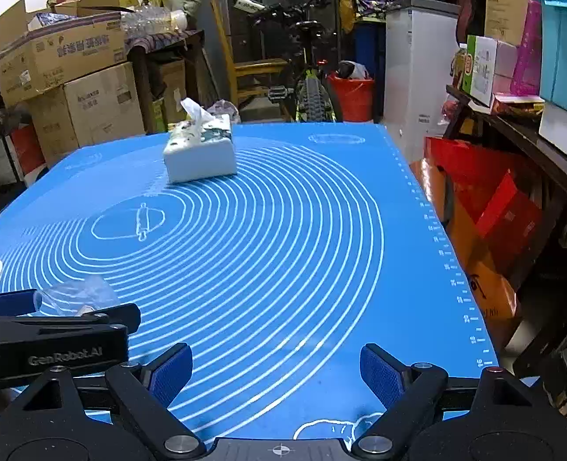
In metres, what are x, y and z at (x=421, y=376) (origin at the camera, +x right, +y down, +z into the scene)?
(0.040, 0.041, 0.083)

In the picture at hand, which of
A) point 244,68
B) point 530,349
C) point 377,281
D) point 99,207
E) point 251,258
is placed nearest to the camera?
point 377,281

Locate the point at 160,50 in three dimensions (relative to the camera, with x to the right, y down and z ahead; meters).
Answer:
(-0.588, -0.903, 1.360)

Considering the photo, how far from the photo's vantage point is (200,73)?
1.866 meters

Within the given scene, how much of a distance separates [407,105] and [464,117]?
0.394m

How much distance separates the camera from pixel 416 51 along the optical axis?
3.814 feet

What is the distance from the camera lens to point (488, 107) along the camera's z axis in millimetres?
769

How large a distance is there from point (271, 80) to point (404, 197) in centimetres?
232.9

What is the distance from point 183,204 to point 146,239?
0.070 meters

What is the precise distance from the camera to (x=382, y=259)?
0.879 ft

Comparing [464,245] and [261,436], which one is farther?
[464,245]

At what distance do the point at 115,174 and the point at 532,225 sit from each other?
84.8cm

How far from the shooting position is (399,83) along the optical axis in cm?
146.1

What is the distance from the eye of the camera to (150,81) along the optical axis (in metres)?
1.309

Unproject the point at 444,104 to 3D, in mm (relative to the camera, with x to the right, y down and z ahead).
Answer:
(651, -536, 1167)

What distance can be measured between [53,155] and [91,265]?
103.8 cm

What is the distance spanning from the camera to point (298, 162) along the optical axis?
0.443 meters

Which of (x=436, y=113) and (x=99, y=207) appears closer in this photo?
(x=99, y=207)

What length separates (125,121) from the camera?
3.888 ft

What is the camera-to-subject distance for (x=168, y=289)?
0.252 m

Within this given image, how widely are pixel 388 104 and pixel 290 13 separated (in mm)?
783

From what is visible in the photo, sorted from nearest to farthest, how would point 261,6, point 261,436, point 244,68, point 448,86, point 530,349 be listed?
point 261,436, point 530,349, point 448,86, point 261,6, point 244,68

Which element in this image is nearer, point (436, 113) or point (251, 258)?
point (251, 258)
